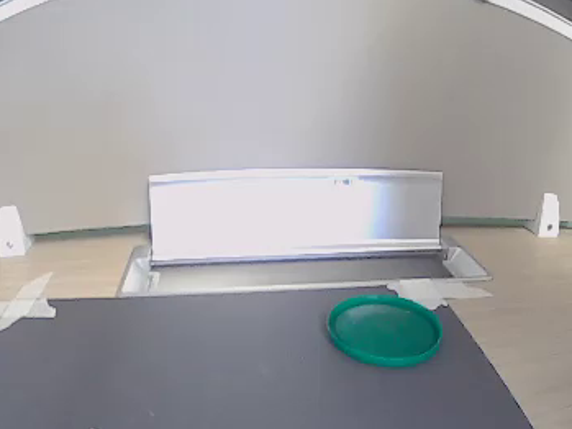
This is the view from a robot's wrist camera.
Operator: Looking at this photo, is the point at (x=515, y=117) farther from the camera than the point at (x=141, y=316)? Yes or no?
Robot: yes
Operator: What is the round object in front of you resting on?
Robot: A dark grey mat on a desk
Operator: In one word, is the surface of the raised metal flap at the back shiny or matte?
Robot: Shiny
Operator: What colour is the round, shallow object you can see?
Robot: The round, shallow object is green.
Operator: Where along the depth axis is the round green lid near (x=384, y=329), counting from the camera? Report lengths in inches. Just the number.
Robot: 13.0
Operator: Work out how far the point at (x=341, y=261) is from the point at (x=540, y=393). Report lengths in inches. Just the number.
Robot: 10.5
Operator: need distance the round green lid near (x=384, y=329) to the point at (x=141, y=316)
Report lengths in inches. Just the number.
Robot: 7.3
